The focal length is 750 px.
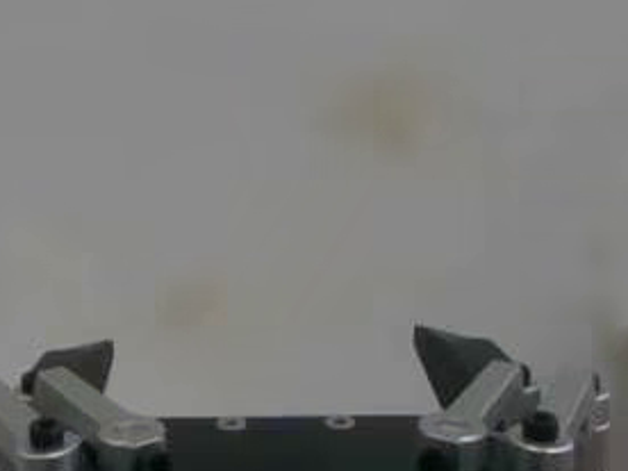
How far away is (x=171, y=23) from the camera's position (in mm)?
622

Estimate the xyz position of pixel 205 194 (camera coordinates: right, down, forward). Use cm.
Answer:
(-9.4, -3.6, 64.0)

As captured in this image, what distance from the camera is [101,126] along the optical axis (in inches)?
24.46

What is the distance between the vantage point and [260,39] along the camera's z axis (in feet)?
2.083

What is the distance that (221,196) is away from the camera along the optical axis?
642 millimetres

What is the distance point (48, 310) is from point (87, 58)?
0.219m

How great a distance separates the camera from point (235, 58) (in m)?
0.633

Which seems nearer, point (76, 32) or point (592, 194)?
point (76, 32)

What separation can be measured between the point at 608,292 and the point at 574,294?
3.1cm

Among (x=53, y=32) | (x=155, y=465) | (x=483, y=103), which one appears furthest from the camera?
(x=483, y=103)

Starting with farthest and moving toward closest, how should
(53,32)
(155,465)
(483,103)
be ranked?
(483,103), (53,32), (155,465)

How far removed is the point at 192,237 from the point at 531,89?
1.068 ft

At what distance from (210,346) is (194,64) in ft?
0.800

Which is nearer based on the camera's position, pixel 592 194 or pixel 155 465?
pixel 155 465

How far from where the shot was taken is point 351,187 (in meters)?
0.660

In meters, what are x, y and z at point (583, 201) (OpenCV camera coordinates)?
(0.237, -0.032, 0.694)

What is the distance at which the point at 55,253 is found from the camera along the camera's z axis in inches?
24.62

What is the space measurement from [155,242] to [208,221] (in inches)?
1.90

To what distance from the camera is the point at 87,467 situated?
0.500 ft

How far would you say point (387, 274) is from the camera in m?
0.672

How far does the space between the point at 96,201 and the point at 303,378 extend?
237 mm

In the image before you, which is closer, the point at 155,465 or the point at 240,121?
the point at 155,465

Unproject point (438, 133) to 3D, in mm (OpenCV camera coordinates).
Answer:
(107, -91, 667)
